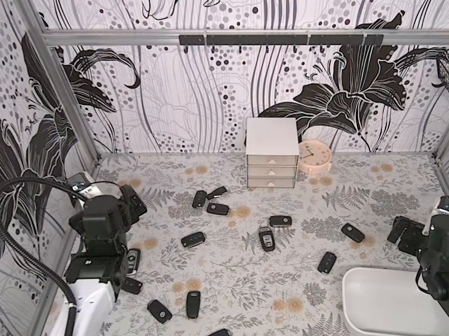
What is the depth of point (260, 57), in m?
1.007
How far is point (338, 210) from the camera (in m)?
1.088
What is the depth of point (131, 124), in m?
1.176
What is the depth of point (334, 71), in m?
1.043
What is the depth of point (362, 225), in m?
1.053
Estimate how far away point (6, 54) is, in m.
0.825
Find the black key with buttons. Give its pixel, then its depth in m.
(198, 237), 1.019 m
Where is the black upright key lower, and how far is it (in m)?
(193, 297), 0.903 m
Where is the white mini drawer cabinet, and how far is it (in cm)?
(272, 142), 106.9 cm
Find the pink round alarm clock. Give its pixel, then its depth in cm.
(313, 155), 119.8 cm
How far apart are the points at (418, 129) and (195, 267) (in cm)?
84.4
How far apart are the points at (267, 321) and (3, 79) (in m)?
0.823
